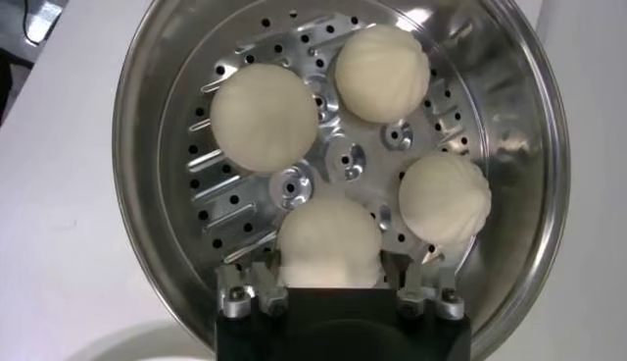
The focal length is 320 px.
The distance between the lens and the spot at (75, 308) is 0.328 m.
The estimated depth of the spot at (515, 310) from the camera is 0.218 m.
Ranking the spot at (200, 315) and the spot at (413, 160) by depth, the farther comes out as the spot at (413, 160).
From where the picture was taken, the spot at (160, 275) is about 0.165 m away.
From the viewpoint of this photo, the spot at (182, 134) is 0.229 m away.
